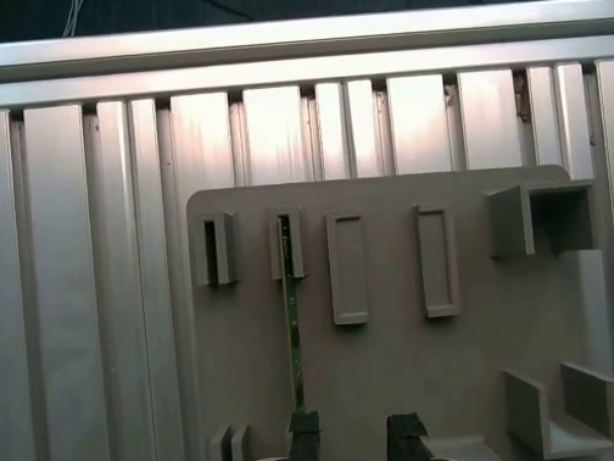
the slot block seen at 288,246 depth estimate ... 9.3 inches.
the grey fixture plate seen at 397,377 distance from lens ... 9.9 inches.
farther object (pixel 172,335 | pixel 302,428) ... Pixel 172,335.
